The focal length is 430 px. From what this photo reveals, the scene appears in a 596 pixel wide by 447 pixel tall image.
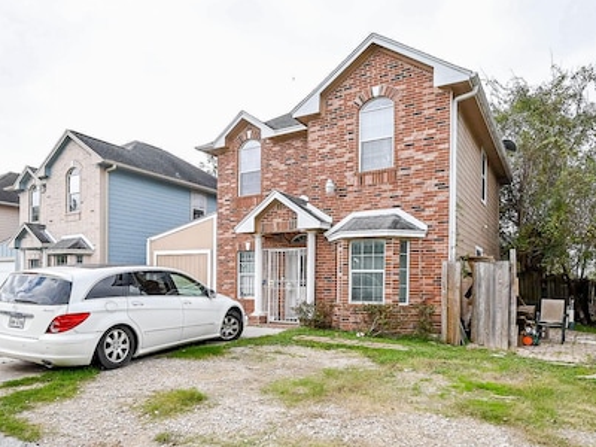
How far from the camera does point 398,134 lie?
10.2 m

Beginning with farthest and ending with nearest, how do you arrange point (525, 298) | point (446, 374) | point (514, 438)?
1. point (525, 298)
2. point (446, 374)
3. point (514, 438)

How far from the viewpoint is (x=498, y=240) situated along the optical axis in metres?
15.0

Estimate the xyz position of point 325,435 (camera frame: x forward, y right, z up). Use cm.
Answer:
(388, 27, -197)

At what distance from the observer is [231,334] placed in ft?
30.9

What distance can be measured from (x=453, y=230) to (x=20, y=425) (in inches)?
315

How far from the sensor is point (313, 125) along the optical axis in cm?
1173

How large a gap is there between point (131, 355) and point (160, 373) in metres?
0.91

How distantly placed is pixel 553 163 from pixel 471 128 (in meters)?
4.90

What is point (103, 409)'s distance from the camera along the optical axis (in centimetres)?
500

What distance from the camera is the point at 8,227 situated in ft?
86.6

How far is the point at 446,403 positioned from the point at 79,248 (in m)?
16.7

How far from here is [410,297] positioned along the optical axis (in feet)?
31.4

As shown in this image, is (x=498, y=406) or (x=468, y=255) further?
(x=468, y=255)

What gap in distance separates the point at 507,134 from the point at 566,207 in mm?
3866

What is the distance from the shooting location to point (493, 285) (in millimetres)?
8625

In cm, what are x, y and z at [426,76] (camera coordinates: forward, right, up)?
(987, 308, 347)

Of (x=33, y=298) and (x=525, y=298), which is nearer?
(x=33, y=298)

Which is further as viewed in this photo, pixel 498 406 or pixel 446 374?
pixel 446 374

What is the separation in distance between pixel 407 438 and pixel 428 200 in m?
6.73

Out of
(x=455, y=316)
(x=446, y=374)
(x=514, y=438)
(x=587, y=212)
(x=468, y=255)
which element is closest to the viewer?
(x=514, y=438)

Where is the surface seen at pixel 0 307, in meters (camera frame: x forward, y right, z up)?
(6.95, -4.33, -1.26)

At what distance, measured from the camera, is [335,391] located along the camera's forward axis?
536 centimetres
